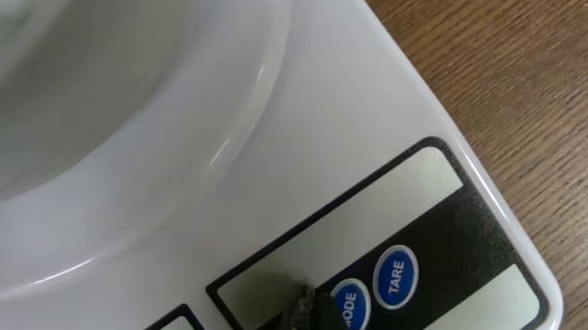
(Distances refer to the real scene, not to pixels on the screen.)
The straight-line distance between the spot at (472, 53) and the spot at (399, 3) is 2.8 centimetres.
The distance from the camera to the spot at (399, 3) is 12.9 centimetres.
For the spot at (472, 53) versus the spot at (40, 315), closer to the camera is the spot at (40, 315).
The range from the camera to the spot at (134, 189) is 9.4 centimetres.
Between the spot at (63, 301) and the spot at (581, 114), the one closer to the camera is the spot at (63, 301).
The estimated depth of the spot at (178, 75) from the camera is 9.3 centimetres.
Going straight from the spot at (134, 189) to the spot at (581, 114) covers 13.0 centimetres.
